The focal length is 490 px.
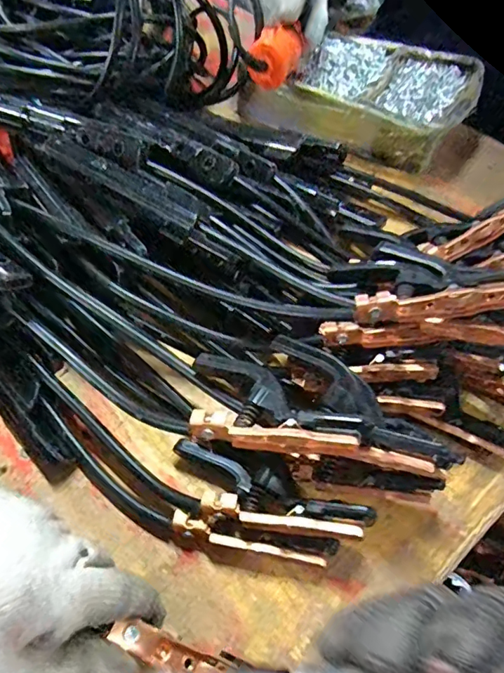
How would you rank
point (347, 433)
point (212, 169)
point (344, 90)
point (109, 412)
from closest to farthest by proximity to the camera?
point (347, 433)
point (109, 412)
point (212, 169)
point (344, 90)

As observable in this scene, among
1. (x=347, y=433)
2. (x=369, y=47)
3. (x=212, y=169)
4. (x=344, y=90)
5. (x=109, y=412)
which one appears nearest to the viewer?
(x=347, y=433)

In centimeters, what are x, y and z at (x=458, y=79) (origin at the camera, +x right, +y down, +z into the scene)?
(23.9, -29.7, 56.5)

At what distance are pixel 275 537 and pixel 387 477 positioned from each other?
0.254 feet

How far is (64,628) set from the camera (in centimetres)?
20.4

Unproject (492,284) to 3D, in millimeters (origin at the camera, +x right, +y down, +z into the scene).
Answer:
(140, -31, 285)

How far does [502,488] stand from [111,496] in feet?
0.868

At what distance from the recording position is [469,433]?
0.338 m

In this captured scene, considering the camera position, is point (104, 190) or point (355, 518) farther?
point (104, 190)

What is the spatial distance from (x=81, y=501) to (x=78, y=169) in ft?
0.815

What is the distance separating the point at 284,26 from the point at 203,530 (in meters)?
0.487

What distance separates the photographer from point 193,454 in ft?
1.072

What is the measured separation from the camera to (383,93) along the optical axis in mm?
549

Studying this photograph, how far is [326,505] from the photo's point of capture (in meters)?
0.277

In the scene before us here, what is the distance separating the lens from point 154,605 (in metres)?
0.246

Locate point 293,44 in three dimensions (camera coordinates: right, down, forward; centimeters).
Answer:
(4.1, -29.5, 49.3)

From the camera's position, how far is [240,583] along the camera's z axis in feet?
0.962

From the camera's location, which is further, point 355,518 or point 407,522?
point 407,522

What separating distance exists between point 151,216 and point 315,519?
241 mm

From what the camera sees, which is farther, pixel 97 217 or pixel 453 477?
pixel 97 217

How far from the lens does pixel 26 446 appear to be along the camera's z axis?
0.340m

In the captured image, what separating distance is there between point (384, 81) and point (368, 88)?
2.7 cm

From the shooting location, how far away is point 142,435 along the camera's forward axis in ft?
1.146
